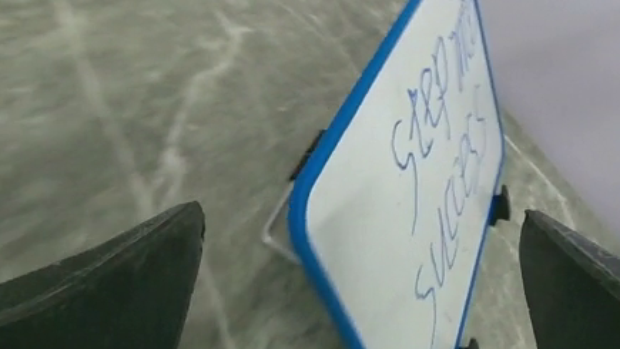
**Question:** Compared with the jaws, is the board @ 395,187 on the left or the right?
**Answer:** Right

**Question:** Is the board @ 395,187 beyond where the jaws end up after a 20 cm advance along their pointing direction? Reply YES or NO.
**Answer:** NO

